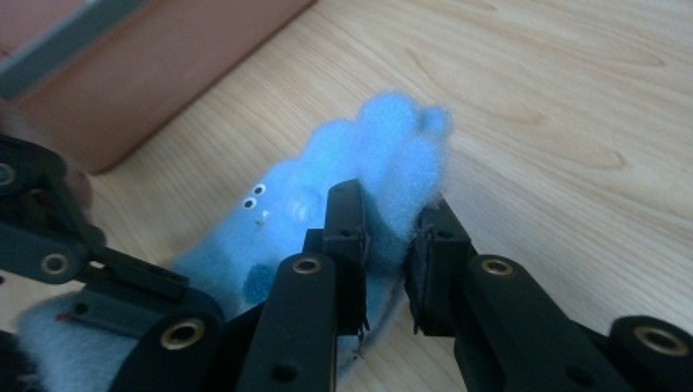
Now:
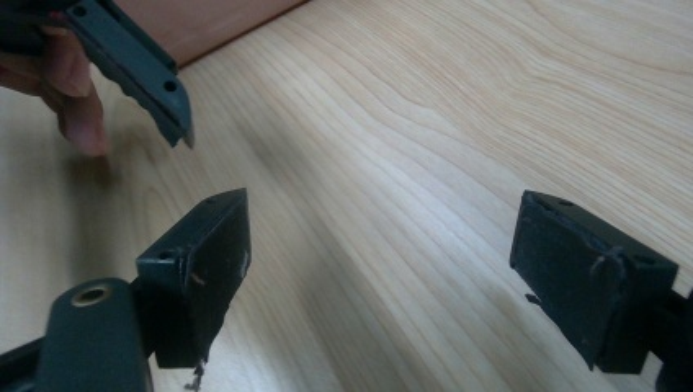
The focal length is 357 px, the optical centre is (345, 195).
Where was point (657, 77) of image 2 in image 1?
[505, 127]
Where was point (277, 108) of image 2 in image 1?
[217, 186]
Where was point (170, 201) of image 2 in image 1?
hidden
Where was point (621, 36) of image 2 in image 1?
[482, 87]
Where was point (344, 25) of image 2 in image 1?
[264, 93]
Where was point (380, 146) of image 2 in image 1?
hidden
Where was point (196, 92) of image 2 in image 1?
[149, 176]
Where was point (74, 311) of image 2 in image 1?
on the gripper
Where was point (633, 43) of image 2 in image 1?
[490, 93]
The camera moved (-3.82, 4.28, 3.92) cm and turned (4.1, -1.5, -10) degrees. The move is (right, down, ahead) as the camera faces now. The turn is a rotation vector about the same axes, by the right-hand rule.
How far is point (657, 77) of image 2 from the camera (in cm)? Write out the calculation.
In image 1: (505, 127)
Lens distortion: small
Corrected for the turn = (505, 127) rotated by (-4.1, 1.5, 10) degrees = (522, 182)
Shift in x = 522 - 657 = -135 px
Pixels from centre = 522 - 345 = 177 px
Depth = (focal length * move right - pixels from centre * move ahead) / shift = (357 * (-3.82) - 177 * 3.92) / (-135) = (-1363.74 - 693.84) / (-135) = -2057.58 / (-135) = 15.2 cm
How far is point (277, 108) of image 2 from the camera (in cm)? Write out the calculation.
In image 1: (217, 186)
Lens distortion: small
Corrected for the turn = (217, 186) rotated by (-4.1, 1.5, 10) degrees = (229, 190)
Shift in y = 190 - 108 = 82 px
Pixels from centre = 190 - 195 = -5 px
Depth = (focal length * move down - pixels from centre * move ahead) / shift = (357 * 4.28 - (-5) * 3.92) / 82 = (1527.96 - (-19.6)) / 82 = 1547.56 / 82 = 18.9 cm
